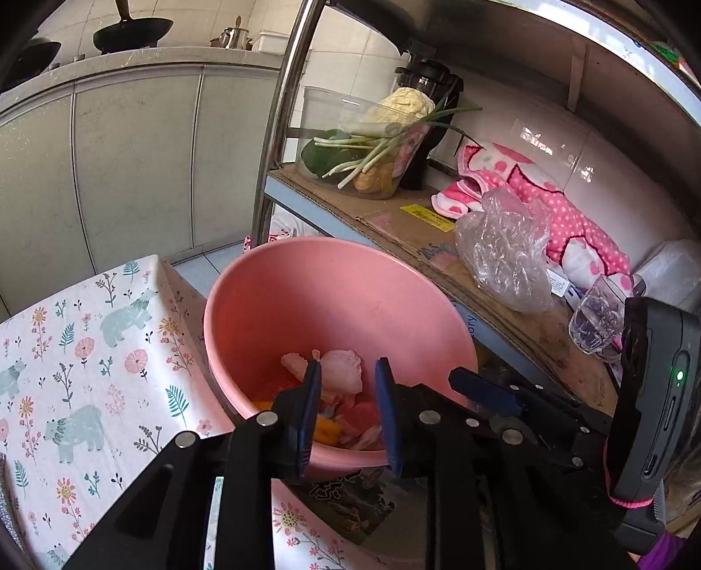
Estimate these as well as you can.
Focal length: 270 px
camera-to-pink polka-dot cloth seen at column 565, row 214 distance ... 39 centimetres
the round pink plastic basin seen at column 308, row 281 camera range ... 30 centimetres
viewer distance to the spot at pixel column 359, row 327 ... 35 centimetres
d(the spot at pixel column 119, row 334, the round pink plastic basin seen at column 308, row 281) ... 20 centimetres
depth at the spot at pixel column 263, row 225 ... 52 centimetres
the spot at pixel column 539, row 389 camera depth ... 14 centimetres
farther target (the spot at pixel column 480, row 384, the spot at pixel column 415, row 150) ... The spot at pixel column 415, row 150
